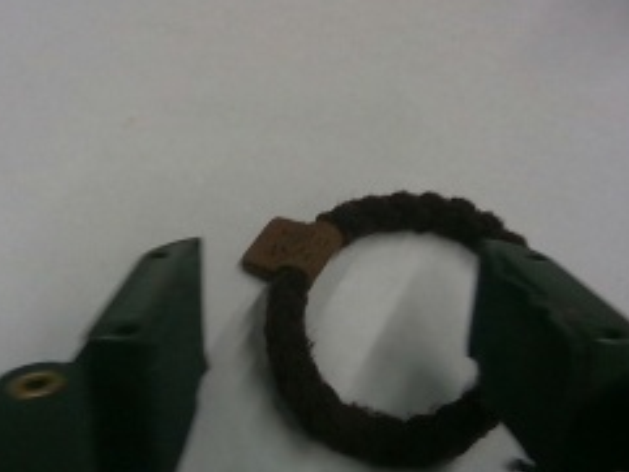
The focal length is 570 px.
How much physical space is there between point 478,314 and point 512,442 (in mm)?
33

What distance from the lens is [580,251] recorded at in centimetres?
13.5

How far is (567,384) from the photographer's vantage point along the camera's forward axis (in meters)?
0.070

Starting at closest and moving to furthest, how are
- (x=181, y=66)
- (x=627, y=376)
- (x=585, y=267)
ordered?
(x=627, y=376)
(x=585, y=267)
(x=181, y=66)

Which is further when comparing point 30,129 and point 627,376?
point 30,129

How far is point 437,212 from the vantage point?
0.129 meters

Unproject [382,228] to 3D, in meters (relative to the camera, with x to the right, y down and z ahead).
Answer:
(0.015, -0.002, 0.129)

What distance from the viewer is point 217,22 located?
0.166 meters

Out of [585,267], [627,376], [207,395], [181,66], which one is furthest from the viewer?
[181,66]

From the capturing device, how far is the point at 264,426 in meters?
0.104

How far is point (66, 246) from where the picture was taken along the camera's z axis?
12.0 centimetres

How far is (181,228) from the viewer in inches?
4.97

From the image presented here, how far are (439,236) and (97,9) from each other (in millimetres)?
117

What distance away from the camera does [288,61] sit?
0.160 m

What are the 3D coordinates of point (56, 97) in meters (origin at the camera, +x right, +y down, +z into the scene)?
(-0.066, -0.035, 0.143)

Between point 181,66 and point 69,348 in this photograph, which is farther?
point 181,66

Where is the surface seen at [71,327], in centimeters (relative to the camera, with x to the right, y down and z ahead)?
(-4.9, 1.8, 11.0)

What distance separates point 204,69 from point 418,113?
2.32 inches

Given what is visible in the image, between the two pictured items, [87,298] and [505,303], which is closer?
[505,303]

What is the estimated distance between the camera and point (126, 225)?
0.409ft

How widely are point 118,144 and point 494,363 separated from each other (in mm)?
99

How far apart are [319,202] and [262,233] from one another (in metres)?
0.018
